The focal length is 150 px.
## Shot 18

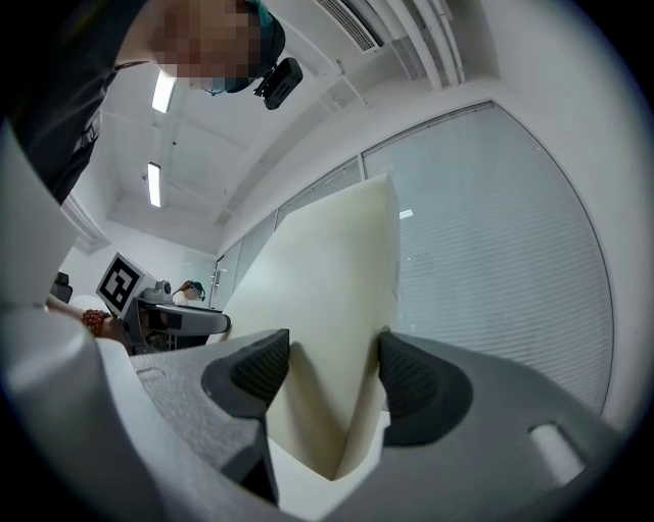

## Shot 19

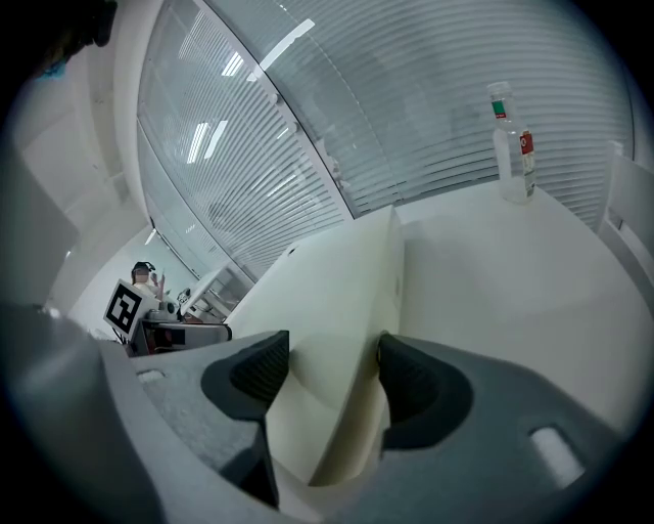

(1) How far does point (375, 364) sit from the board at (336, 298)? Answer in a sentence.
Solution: They're about 0.05 meters apart.
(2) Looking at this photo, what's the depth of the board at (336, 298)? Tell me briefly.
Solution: Roughly 0.12 meters from the viewpoint.
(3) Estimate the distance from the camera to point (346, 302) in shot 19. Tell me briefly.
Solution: Estimated at 0.11 meters.
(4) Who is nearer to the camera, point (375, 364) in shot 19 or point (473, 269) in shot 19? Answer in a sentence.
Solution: Pretty sure it's point (375, 364) in shot 19.
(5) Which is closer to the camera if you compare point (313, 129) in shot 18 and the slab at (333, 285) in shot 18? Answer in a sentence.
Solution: The slab at (333, 285) in shot 18 is nearer the lens.
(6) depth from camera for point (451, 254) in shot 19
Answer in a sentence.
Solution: It's about 0.20 meters away.
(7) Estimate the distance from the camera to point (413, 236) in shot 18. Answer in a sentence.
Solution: Its depth is about 0.69 meters.
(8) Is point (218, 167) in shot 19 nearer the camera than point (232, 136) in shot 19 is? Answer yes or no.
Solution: No.
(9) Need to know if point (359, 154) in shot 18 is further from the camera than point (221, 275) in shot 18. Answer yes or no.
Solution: No.
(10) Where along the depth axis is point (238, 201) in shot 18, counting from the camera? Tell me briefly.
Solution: Roughly 3.06 meters.
